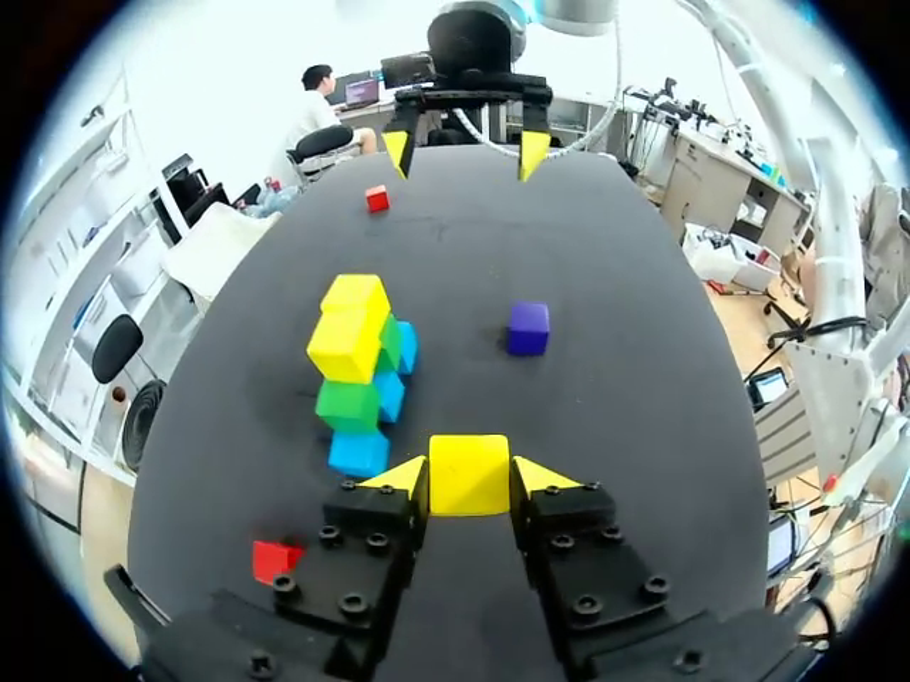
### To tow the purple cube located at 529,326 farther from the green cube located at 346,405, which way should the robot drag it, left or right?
right

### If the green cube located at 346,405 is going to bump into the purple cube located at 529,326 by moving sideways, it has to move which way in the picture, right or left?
right

